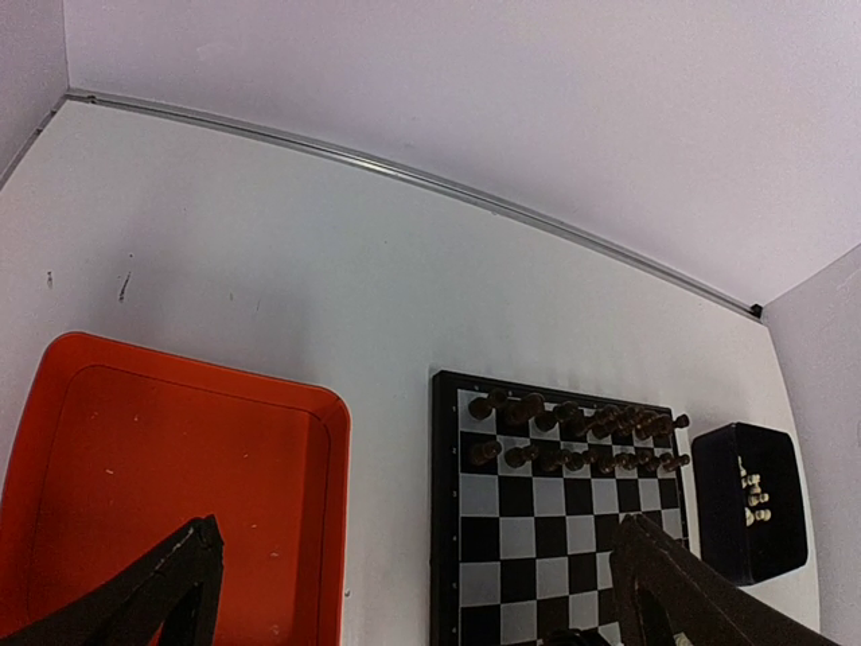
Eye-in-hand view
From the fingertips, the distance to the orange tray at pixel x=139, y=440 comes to 0.232 m.
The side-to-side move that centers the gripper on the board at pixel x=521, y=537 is 0.076 m to the right.
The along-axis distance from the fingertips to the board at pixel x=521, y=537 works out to 0.141 m.
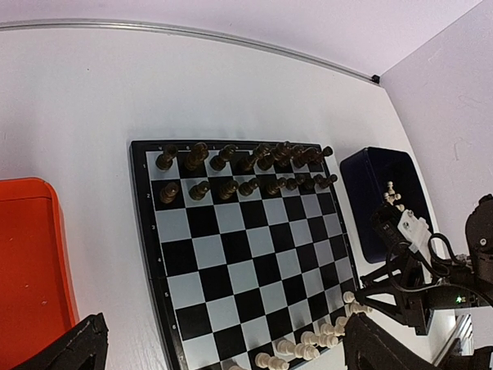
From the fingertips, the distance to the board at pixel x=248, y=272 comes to 0.197 m.
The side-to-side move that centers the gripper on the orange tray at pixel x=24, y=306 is 0.181 m to the left.
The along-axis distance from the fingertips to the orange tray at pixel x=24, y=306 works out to 0.065 m.
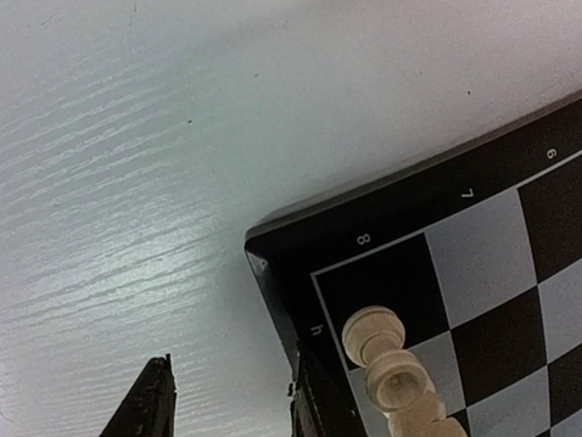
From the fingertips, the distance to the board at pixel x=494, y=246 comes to 0.080 m.
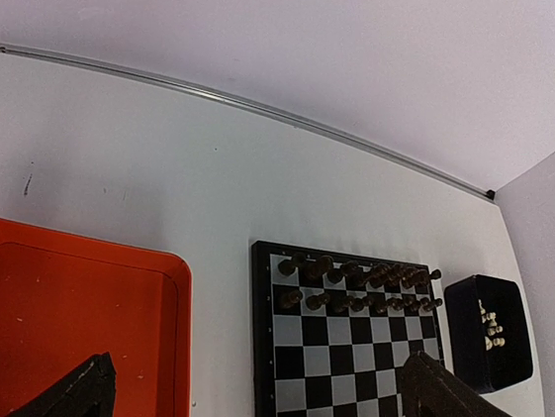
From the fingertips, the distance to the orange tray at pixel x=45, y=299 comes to 0.238 m.
